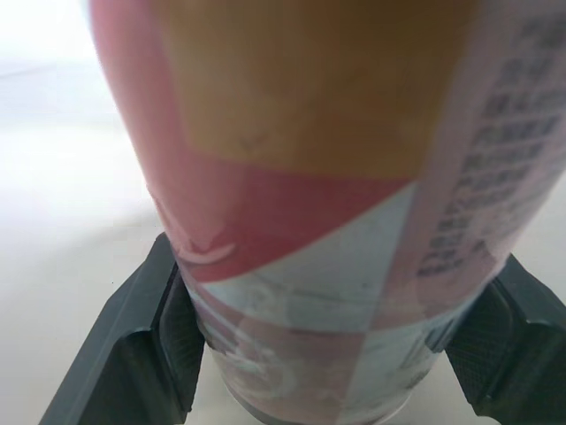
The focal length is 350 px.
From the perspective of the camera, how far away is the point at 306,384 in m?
0.061

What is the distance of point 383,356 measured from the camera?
59mm

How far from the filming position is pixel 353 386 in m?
0.061

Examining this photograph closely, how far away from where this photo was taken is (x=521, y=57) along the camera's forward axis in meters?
0.041

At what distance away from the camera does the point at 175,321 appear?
2.43 inches

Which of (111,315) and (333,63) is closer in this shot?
(333,63)

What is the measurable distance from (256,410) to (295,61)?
6.8 centimetres

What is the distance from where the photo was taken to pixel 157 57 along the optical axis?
4.4 cm

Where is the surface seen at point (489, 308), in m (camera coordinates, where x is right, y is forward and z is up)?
(0.037, 0.062, -0.017)

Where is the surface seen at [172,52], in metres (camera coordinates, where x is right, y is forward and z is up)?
(-0.014, 0.042, 0.019)

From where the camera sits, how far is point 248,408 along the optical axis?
0.074 meters

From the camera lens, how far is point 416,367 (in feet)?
0.214

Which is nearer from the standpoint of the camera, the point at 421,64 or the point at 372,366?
the point at 421,64

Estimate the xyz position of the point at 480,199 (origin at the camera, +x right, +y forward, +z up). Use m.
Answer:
(0.029, 0.051, 0.002)

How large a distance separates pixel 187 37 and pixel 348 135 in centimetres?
2.2

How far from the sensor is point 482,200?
5.1 centimetres

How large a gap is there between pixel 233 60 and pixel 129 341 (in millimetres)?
46

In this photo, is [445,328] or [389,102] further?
[445,328]
